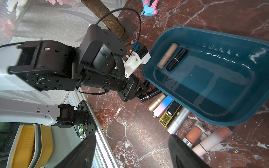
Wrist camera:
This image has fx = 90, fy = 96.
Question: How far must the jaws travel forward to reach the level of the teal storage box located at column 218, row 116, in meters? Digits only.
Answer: 0.101

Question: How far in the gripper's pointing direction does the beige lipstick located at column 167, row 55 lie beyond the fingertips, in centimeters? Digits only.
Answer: 25.3

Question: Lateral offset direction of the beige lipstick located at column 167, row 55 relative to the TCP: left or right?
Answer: right

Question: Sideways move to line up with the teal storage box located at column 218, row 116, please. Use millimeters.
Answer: right by 198

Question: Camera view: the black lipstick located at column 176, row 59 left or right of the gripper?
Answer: right

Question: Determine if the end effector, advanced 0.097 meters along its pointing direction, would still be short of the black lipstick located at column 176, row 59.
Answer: Yes

